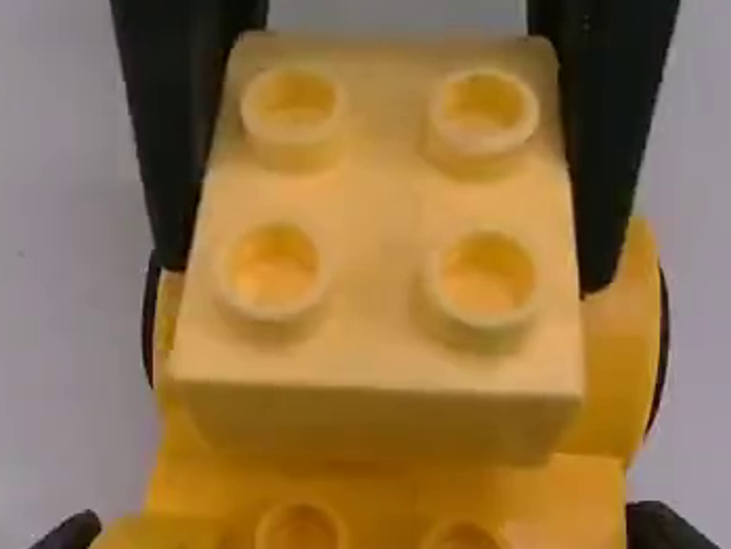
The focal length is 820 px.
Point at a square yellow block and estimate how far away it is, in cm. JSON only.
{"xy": [380, 306], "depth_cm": 6.8}
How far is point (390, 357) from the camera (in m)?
0.066
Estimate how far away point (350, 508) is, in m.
0.083
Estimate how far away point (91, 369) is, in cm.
11.4
